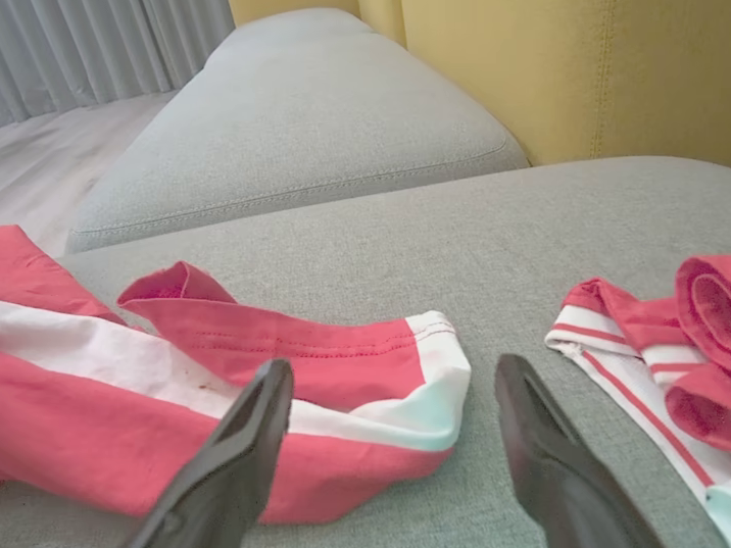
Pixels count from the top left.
**Question:** Ranking the curtains at <40, 15> and pixel <339, 544> by distance from the camera, which comes out farther?
**Answer:** The curtains at <40, 15>

**Question:** What is the distance between the camera and pixel <247, 125>? Say it as you would aloud.
**Answer:** Sixty-eight centimetres

**Question:** Range to pixel <598, 420>? Say it as you would aloud.
**Answer:** Seventeen centimetres

**Question:** Estimate the depth separation of pixel <35, 177> relative to pixel <700, 95>. Say it as you would aloud.
**Answer:** One hundred sixty-eight centimetres

**Question:** How far does the camera sit from pixel <81, 134>? Say it as you would aloud.
**Answer:** Two hundred seventy-six centimetres

**Question:** i need the depth for pixel <646, 489>
Say it as you would aloud.
**Answer:** Fifteen centimetres

